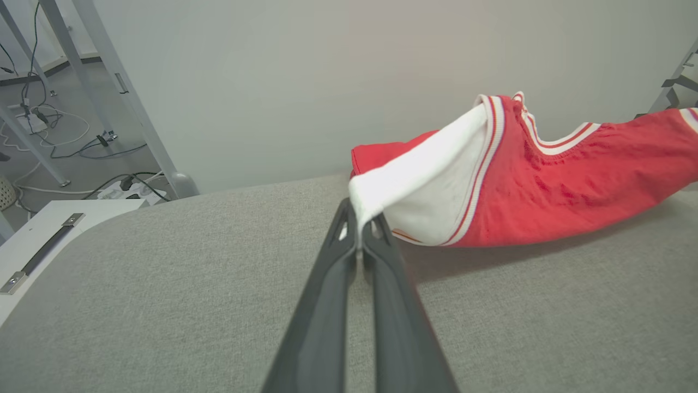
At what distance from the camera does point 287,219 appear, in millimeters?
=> 293 mm, roughly.
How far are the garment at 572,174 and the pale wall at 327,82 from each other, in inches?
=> About 15.6 in apart.
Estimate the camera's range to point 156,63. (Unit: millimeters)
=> It's roughly 428 mm from the lens.
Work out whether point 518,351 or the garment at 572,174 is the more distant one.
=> The garment at 572,174 is the farther one.
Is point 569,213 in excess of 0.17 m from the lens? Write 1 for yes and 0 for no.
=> 1
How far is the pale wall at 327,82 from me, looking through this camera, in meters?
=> The pale wall at 327,82 sits about 0.491 m away.
